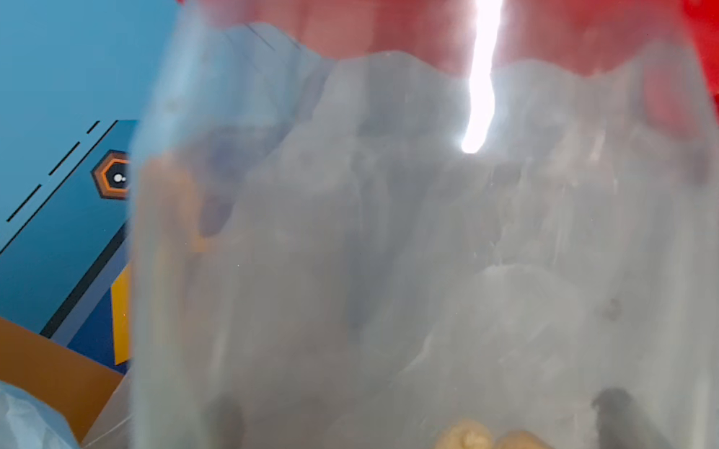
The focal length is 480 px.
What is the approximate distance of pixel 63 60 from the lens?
0.447 m

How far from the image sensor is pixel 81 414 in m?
0.501

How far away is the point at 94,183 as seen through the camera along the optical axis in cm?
48.2

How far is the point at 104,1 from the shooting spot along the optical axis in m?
0.461

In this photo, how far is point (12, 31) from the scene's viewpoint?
1.378 feet

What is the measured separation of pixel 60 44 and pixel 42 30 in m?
0.015

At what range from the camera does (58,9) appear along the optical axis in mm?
438

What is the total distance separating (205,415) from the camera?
0.197 meters

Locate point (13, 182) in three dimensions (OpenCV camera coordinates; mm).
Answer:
(-279, -37, 439)

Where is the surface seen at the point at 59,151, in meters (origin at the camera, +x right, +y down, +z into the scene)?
(-0.256, -0.064, 0.457)

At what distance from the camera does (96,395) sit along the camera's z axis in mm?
509

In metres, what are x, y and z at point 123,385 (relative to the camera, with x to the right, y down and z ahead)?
(-0.206, 0.130, 0.496)

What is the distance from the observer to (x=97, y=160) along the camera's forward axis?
480 mm
